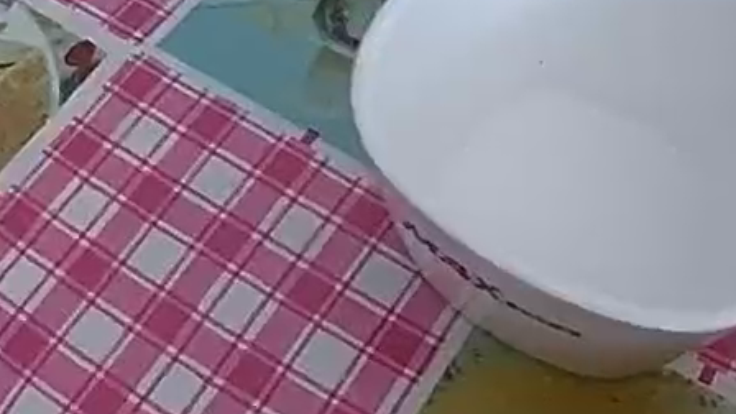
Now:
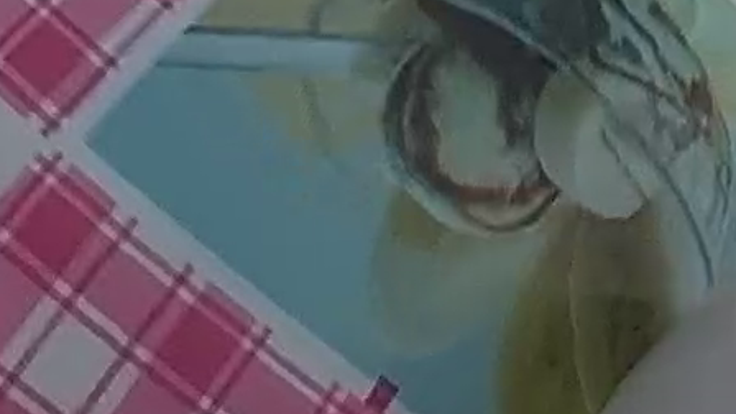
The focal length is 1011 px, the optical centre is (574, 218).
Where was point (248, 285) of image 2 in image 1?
[237, 93]
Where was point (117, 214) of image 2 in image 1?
[171, 72]
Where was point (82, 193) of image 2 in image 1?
[154, 66]
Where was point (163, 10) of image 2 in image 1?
out of view
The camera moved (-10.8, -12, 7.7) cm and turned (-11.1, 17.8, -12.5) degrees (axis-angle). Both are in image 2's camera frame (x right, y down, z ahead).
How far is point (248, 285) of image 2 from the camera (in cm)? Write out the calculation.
Match in image 1: (237, 93)
Lens distortion: too large to triangulate
Depth by eye ≈ 14.0 cm
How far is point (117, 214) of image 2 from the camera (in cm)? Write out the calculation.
Match in image 1: (171, 72)
Lens distortion: too large to triangulate
Depth by eye ≈ 13.2 cm
